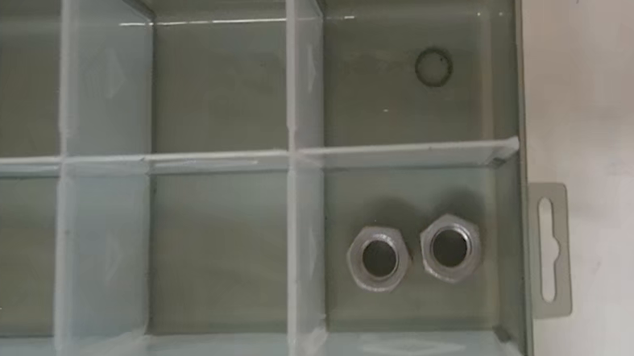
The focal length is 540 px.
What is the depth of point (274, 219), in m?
0.223
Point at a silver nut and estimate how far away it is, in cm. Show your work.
Position in the image: (450, 242)
Edges: (420, 248), (481, 248)
Size in the image = 481 - 420 = 61 px
Physical size ≈ 2.3 cm
Depth = focal length * physical size / size in the image = 540 * 2.3 / 61 = 20.4 cm
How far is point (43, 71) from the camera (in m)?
0.228
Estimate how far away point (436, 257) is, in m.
0.215
